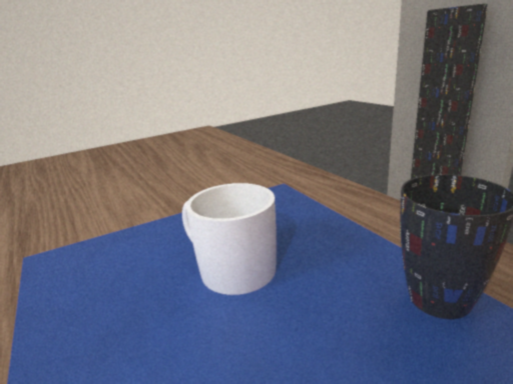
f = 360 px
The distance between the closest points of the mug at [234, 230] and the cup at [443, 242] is 0.13 metres.
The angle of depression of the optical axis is 23 degrees.
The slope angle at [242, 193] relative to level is 90 degrees.
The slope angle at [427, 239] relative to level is 86 degrees.
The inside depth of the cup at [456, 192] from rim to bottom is 0.11 metres.
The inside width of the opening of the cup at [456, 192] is 0.09 metres.
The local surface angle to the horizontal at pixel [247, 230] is 90 degrees.
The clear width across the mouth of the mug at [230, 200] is 0.09 metres.
